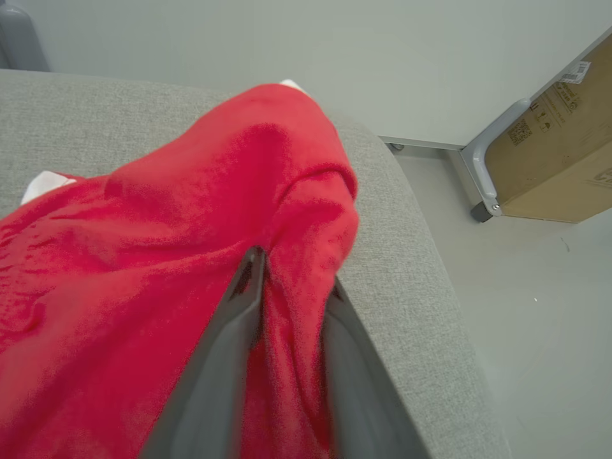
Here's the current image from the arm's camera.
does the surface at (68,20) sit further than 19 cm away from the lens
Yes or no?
yes
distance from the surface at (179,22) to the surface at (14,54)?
24.2 cm
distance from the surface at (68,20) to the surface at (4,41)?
9.9 cm
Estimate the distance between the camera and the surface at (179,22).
42.2 cm
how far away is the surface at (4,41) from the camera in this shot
37.1 cm
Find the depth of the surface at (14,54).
38.9 cm
